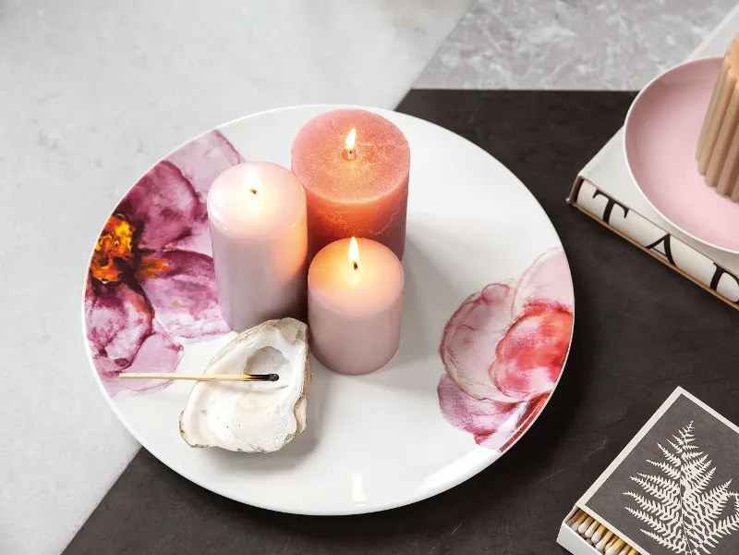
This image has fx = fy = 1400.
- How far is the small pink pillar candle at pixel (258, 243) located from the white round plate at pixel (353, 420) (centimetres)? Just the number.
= 12.9
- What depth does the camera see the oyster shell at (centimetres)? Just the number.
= 86.0
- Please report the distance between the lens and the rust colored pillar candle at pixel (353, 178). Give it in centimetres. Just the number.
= 88.8
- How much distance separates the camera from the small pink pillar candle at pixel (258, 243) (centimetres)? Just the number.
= 85.3
